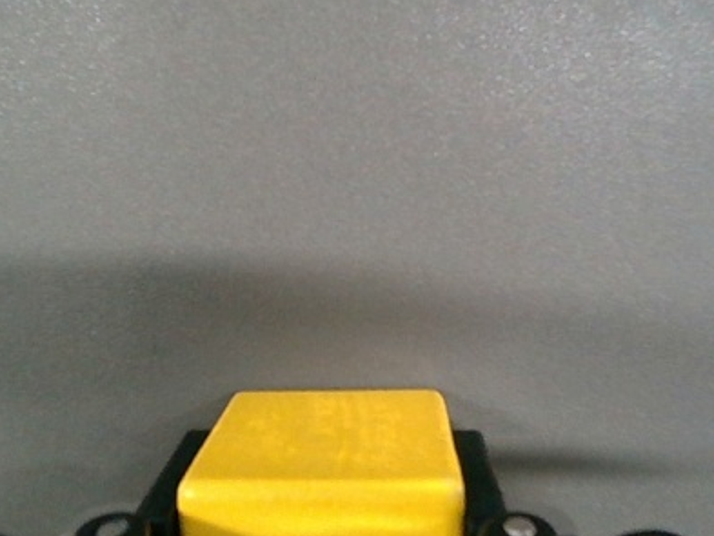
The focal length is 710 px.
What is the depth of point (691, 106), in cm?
16.0
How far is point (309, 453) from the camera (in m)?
0.129
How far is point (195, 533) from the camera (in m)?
0.117
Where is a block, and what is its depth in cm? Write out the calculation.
Location: (322, 507)
Opposite edges: (180, 525), (464, 525)
Size in pixels = 464 - 180 = 284 px
Actual size ≈ 4.8 cm
Depth = focal length × actual size / size in pixels = 710 × 4.8 / 284 = 12.0 cm
